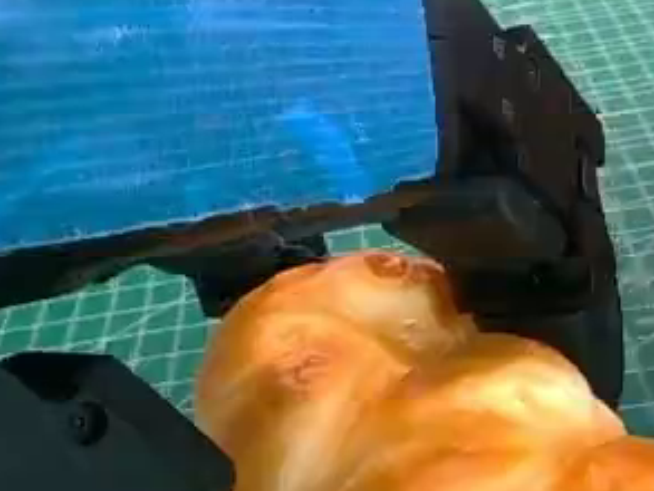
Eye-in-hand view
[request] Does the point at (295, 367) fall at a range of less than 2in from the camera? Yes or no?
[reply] No
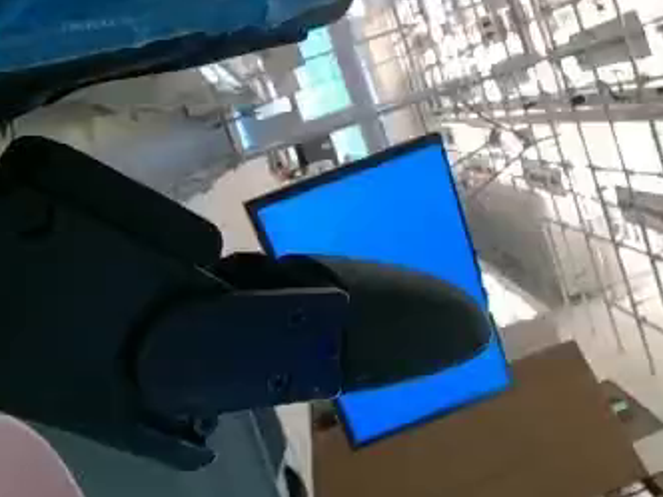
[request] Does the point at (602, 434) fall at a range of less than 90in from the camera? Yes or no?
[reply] No
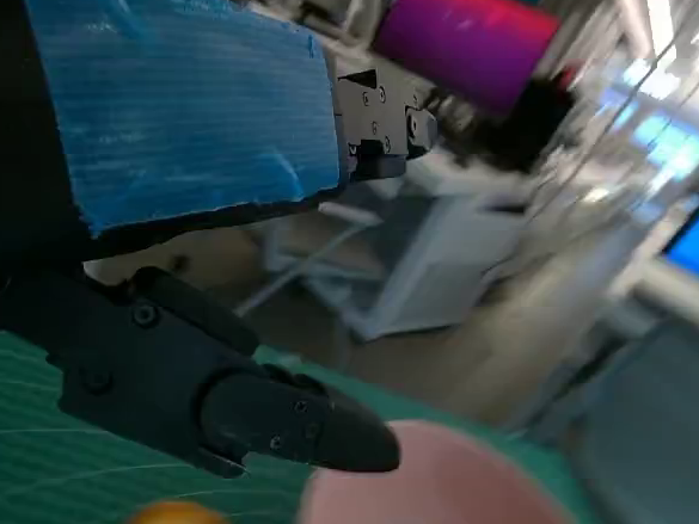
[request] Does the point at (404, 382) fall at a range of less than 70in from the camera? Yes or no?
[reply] Yes
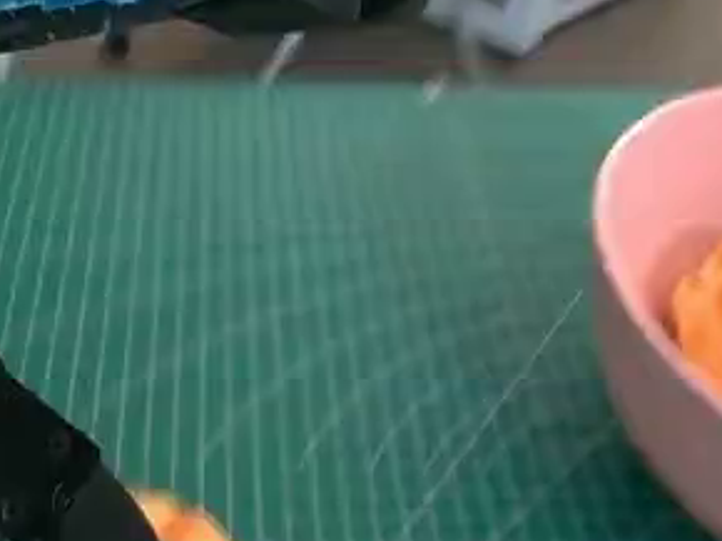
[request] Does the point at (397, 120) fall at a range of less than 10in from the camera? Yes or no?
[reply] No
